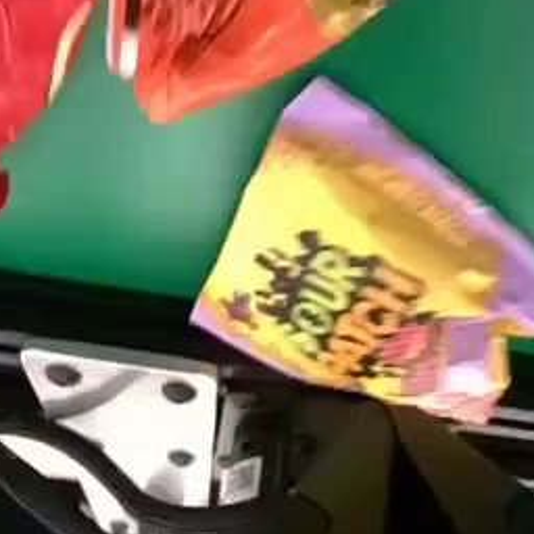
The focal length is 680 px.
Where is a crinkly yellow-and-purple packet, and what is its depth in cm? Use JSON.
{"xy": [380, 282], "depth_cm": 13.7}
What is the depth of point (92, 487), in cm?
20.9
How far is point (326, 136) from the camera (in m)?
0.123
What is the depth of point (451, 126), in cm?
12.2
